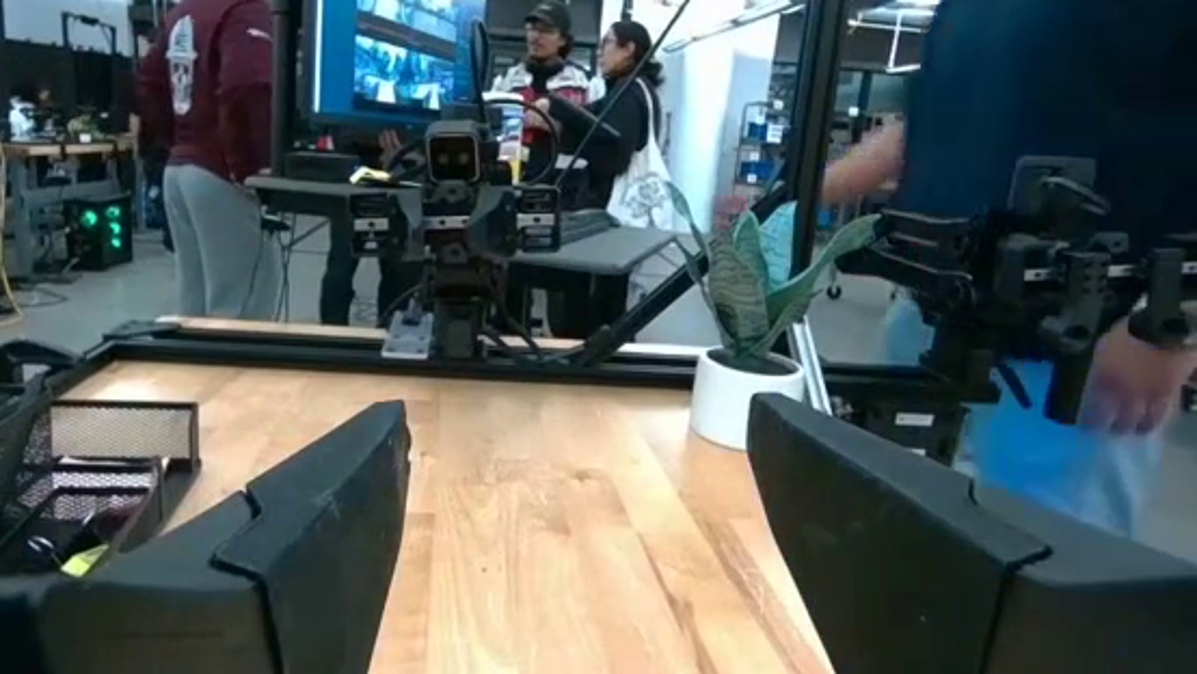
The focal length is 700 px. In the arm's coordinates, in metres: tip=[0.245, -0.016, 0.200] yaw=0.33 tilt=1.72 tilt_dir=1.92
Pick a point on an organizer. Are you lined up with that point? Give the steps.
Organizer: pixel (85, 472)
Spot straight below the gripper: below the picture
Offset right in the picture ≈ -0.255 m
Offset up in the picture ≈ 0.278 m
Picture right, in the arm's axes = (cos(yaw), sin(yaw)) = (cos(0.33), sin(0.33)) = (0.946, 0.324)
Picture up, in the arm's axes = (-sin(yaw), cos(yaw)) = (-0.324, 0.946)
Move = offset right · picture right + offset up · picture up = -0.255 · (0.946, 0.324) + 0.278 · (-0.324, 0.946) = (-0.331, 0.180) m
Target = tip + move = (0.245, -0.016) + (-0.331, 0.180) = (-0.086, 0.164) m
Length of the move = √((-0.331)² + 0.180²) = 0.377 m
Lined up (within 0.02 m)? 0.377 ≥ 0.02, so no
